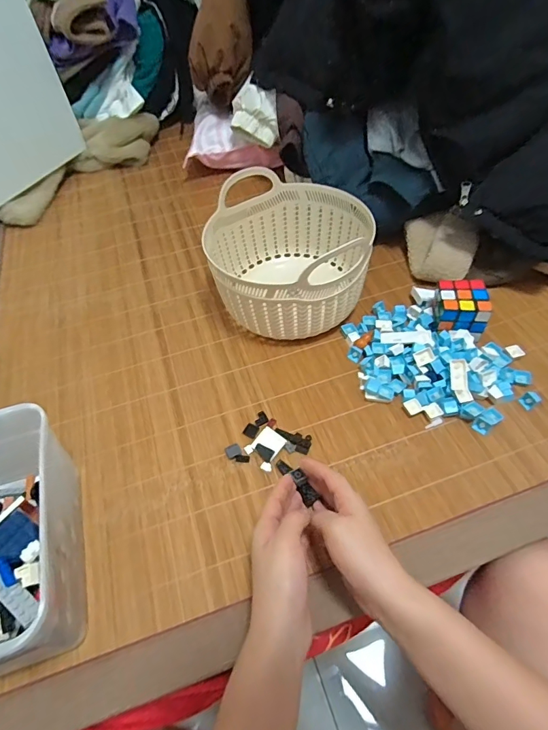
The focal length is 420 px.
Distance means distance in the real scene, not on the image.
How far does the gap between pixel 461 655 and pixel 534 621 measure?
0.137 m

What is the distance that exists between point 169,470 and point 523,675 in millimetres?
370

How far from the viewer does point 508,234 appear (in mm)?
576

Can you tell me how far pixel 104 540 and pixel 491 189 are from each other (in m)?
0.657

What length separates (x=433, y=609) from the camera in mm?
318

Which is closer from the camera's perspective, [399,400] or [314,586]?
[314,586]

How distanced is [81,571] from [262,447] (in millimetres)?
225

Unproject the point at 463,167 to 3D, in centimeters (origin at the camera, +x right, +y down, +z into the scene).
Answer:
(26.1, -27.2, 57.9)

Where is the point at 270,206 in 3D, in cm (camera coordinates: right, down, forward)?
(-0.5, -24.8, 65.7)

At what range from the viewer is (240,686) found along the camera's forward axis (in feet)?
0.999

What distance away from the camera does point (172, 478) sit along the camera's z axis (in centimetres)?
48.6

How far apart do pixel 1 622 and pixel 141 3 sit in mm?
1115

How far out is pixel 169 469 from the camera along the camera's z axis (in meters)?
0.494

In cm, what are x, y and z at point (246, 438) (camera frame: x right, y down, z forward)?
(-3.4, 9.0, 51.3)

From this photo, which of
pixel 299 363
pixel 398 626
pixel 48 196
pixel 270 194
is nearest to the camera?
pixel 398 626

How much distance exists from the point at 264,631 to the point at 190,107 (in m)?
1.114

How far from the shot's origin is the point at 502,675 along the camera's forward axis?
0.296 m

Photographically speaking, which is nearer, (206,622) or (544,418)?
(206,622)

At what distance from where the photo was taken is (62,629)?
35.1 cm

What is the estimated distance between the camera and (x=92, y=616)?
0.409 meters

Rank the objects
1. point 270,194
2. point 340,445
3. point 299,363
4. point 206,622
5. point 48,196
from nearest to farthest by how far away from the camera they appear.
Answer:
point 206,622, point 340,445, point 299,363, point 270,194, point 48,196

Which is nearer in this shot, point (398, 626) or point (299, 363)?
point (398, 626)

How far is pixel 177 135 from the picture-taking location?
1027mm
